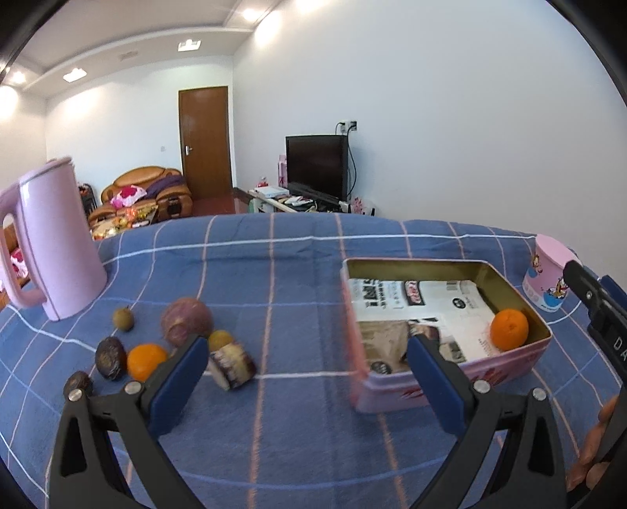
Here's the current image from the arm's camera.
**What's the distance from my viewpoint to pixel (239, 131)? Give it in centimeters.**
Approximately 333.5 centimeters.

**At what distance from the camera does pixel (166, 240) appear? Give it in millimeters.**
Its depth is about 307 millimeters.

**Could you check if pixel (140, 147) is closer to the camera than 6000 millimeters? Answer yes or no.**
Yes.

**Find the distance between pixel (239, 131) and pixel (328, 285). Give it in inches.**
Just about 155.0 inches.

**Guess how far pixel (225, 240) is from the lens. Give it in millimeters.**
The camera is 304 millimeters from pixel (225, 240).

